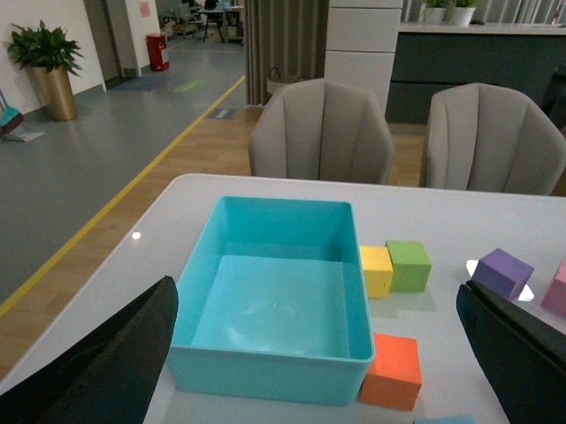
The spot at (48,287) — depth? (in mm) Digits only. 1608
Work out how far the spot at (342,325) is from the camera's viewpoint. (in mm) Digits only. 523
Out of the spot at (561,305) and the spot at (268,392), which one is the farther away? spot at (561,305)
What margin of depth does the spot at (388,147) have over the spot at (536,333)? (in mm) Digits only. 887
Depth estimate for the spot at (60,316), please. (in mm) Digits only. 542
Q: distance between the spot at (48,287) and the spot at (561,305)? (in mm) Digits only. 1858
